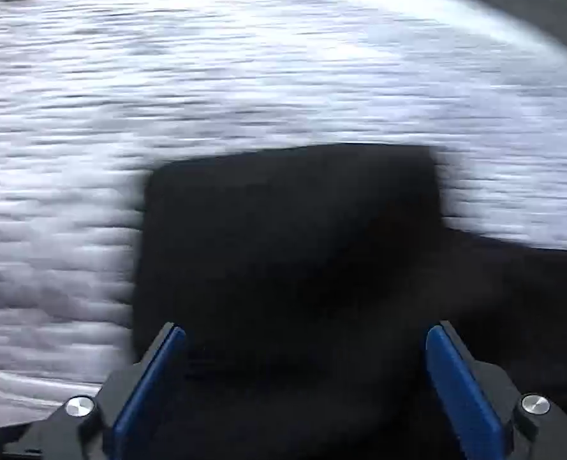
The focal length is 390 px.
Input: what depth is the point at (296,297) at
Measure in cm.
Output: Somewhere near 21.5 centimetres.
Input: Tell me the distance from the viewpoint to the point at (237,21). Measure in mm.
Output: Looks like 461 millimetres.
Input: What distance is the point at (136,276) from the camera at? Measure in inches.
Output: Roughly 8.8 inches from the viewpoint.
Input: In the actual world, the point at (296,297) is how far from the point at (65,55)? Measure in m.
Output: ~0.371 metres
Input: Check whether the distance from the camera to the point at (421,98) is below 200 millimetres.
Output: no
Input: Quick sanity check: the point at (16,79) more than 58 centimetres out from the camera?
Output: no
